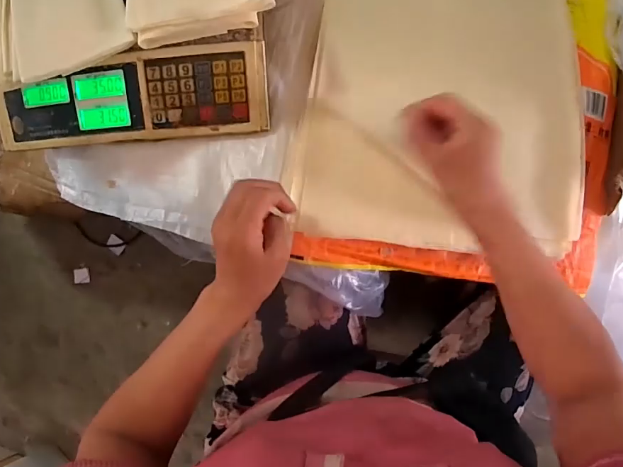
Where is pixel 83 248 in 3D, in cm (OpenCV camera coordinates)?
(-56.1, 5.3, 97.7)

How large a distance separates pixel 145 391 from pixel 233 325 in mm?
101

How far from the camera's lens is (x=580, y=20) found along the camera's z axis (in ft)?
1.553

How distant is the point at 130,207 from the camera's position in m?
0.457

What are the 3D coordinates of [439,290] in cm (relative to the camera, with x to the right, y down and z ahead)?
(25.5, 12.0, 85.5)

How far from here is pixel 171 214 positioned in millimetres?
450

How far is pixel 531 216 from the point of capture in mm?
448

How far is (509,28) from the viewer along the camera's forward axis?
45.2cm

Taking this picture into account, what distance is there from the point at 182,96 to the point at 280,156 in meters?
0.121

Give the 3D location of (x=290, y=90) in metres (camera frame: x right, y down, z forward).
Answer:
(-0.025, -0.158, 0.469)

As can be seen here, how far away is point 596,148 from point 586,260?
0.531ft

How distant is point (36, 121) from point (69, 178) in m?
0.079

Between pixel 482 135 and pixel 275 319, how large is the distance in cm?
33.7

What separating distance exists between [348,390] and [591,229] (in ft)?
1.310

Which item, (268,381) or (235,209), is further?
(268,381)

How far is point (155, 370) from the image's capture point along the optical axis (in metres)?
0.352

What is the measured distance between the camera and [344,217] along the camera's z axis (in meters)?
0.447

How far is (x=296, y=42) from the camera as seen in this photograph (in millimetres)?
478

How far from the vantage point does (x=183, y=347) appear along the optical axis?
1.193ft
